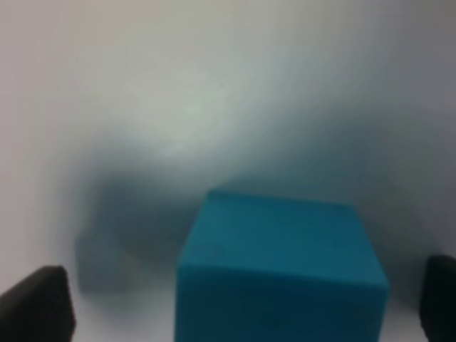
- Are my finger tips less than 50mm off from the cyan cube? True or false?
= true
